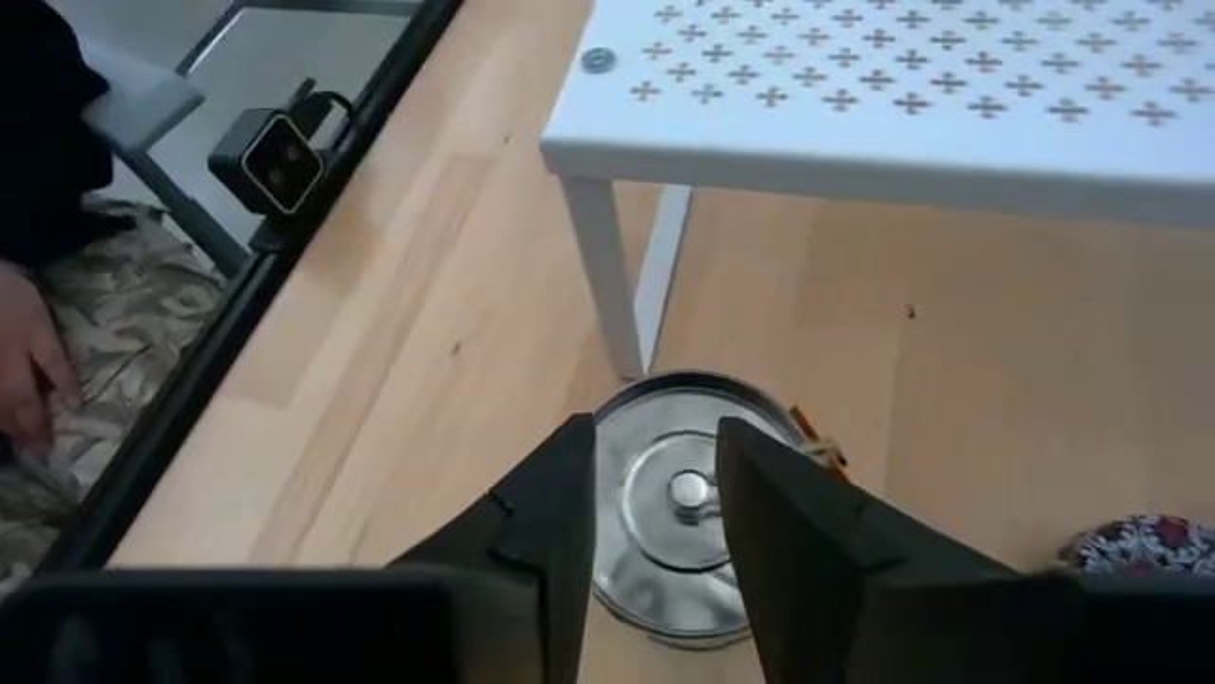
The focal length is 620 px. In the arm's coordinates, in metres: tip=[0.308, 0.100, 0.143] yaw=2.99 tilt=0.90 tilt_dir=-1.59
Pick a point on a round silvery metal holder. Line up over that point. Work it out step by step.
Round silvery metal holder: at (684, 502)
Where the gripper would land: (684, 537)
Offset right in the picture ≈ 0.001 m
Offset up in the picture ≈ 0.008 m
Picture right, in the arm's axes = (cos(yaw), sin(yaw)) = (cos(2.99), sin(2.99)) = (-0.989, 0.151)
Picture up, in the arm's axes = (-sin(yaw), cos(yaw)) = (-0.151, -0.989)
Move = offset right · picture right + offset up · picture up = 0.001 · (-0.989, 0.151) + 0.008 · (-0.151, -0.989) = (-0.002, -0.008) m
Target = tip + move = (0.308, 0.100) + (-0.002, -0.008) = (0.306, 0.092) m
Distance to move = √((-0.002)² + (-0.008)²) = 0.008 m
Lined up before the move (within 0.02 m)? 0.008 < 0.02, so yes
